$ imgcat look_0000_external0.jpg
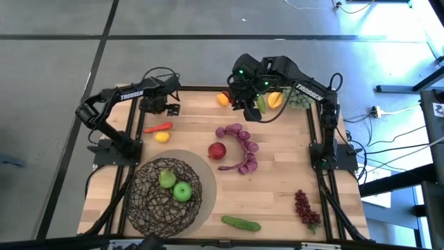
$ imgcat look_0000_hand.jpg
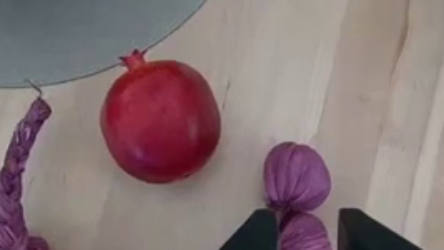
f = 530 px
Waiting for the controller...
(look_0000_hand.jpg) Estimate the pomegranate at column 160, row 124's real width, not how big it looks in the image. Around 0.079 m across.
